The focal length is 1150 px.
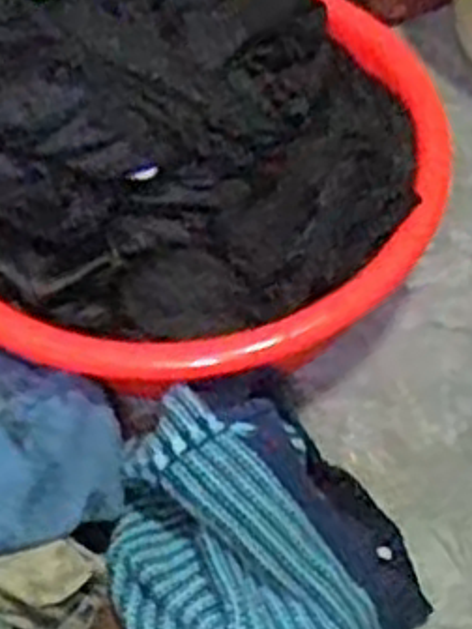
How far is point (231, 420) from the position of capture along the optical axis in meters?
0.86

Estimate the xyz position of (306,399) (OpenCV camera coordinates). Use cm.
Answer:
(6.4, 7.8, 104.3)

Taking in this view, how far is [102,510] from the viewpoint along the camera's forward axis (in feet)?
2.81

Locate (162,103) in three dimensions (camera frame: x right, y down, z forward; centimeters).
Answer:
(-5.8, -16.8, 95.4)

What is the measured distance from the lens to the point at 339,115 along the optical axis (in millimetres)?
1022

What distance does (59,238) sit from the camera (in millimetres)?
963

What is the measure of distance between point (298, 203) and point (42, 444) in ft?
0.93

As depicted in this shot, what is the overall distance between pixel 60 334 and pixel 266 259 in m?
0.18

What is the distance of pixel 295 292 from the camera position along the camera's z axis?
92.9 cm

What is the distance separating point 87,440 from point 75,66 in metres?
0.29

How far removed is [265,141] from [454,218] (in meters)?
0.28

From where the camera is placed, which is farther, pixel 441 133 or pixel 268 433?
pixel 441 133

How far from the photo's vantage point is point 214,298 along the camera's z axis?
0.94 metres

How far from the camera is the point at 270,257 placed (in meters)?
0.94

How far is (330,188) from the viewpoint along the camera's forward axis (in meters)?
0.95

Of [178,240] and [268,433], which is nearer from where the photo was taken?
[268,433]

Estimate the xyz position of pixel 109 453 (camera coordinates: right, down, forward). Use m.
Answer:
(-0.097, 0.108, 0.889)

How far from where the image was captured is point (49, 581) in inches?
31.23

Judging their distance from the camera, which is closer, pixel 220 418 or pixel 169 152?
pixel 220 418

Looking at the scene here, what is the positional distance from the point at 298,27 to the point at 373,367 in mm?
317

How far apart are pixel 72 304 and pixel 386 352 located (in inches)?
11.71
